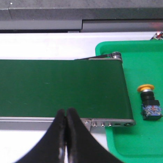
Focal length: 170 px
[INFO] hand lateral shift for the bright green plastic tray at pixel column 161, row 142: Right by 192 millimetres
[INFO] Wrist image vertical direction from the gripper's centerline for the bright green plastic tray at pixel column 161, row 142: Down
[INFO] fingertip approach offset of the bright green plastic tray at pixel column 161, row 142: 189 millimetres
